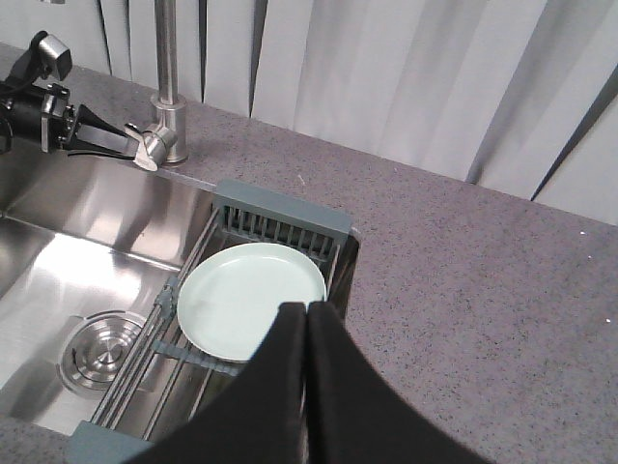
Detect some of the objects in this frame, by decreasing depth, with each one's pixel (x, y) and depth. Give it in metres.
1. stainless steel sink: [96, 254]; 0.786 m
2. white curtain: [485, 93]; 0.655 m
3. white plate: [229, 303]; 0.605 m
4. gray dish rack: [161, 366]; 0.562 m

